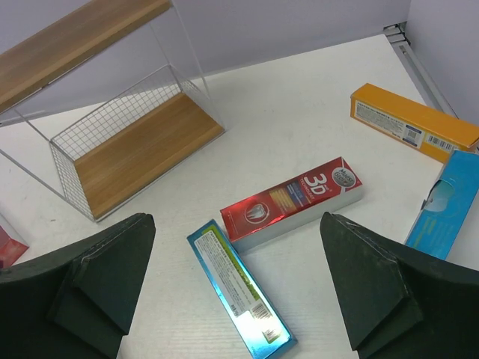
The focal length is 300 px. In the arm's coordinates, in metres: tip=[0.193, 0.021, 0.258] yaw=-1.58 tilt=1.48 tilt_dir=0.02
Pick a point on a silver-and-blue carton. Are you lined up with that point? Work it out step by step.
Silver-and-blue carton: pixel (266, 336)
Spot straight below the gripper: (291, 314)
Gap right in the picture ≈ -0.025 m
Gap up in the picture ≈ -0.029 m
Picture right, in the arm's axes = (cos(yaw), sin(yaw)) = (cos(-1.58), sin(-1.58)) = (-0.009, -1.000)
Picture up, in the arm's axes = (-sin(yaw), cos(yaw)) = (1.000, -0.009)
Move = gap right × picture right + gap up × picture up = -0.025 × (-0.009, -1.000) + (-0.029) × (1.000, -0.009) = (-0.029, 0.025) m
Target = tip + move = (0.193, 0.021) + (-0.029, 0.025) = (0.164, 0.046) m
Length of the move = √((-0.029)² + 0.025²) = 0.038 m
Lined up (within 0.02 m)? 0.038 ≥ 0.02, so no
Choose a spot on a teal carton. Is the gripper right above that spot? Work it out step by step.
Teal carton: pixel (436, 228)
Spot straight below the gripper: (291, 314)
Gap right in the picture ≈ 0.173 m
Gap up in the picture ≈ 0.071 m
Picture right, in the arm's axes = (cos(yaw), sin(yaw)) = (cos(-1.58), sin(-1.58)) = (-0.009, -1.000)
Picture up, in the arm's axes = (-sin(yaw), cos(yaw)) = (1.000, -0.009)
Move = gap right × picture right + gap up × picture up = 0.173 × (-0.009, -1.000) + 0.071 × (1.000, -0.009) = (0.069, -0.174) m
Target = tip + move = (0.193, 0.021) + (0.069, -0.174) = (0.262, -0.153) m
Length of the move = √(0.069² + (-0.174)²) = 0.187 m
Lined up (within 0.02 m)? 0.187 ≥ 0.02, so no
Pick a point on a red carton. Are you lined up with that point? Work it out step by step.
Red carton: pixel (328, 187)
Spot straight below the gripper: (291, 314)
Gap right in the picture ≈ 0.070 m
Gap up in the picture ≈ 0.152 m
Picture right, in the arm's axes = (cos(yaw), sin(yaw)) = (cos(-1.58), sin(-1.58)) = (-0.009, -1.000)
Picture up, in the arm's axes = (-sin(yaw), cos(yaw)) = (1.000, -0.009)
Move = gap right × picture right + gap up × picture up = 0.070 × (-0.009, -1.000) + 0.152 × (1.000, -0.009) = (0.151, -0.071) m
Target = tip + move = (0.193, 0.021) + (0.151, -0.071) = (0.344, -0.050) m
Length of the move = √(0.151² + (-0.071)²) = 0.167 m
Lined up (within 0.02 m)? 0.167 ≥ 0.02, so no
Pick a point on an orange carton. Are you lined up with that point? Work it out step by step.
Orange carton: pixel (428, 130)
Spot straight below the gripper: (291, 314)
Gap right in the picture ≈ 0.218 m
Gap up in the picture ≈ 0.220 m
Picture right, in the arm's axes = (cos(yaw), sin(yaw)) = (cos(-1.58), sin(-1.58)) = (-0.009, -1.000)
Picture up, in the arm's axes = (-sin(yaw), cos(yaw)) = (1.000, -0.009)
Move = gap right × picture right + gap up × picture up = 0.218 × (-0.009, -1.000) + 0.220 × (1.000, -0.009) = (0.218, -0.220) m
Target = tip + move = (0.193, 0.021) + (0.218, -0.220) = (0.411, -0.199) m
Length of the move = √(0.218² + (-0.220)²) = 0.310 m
Lined up (within 0.02 m)? 0.310 ≥ 0.02, so no
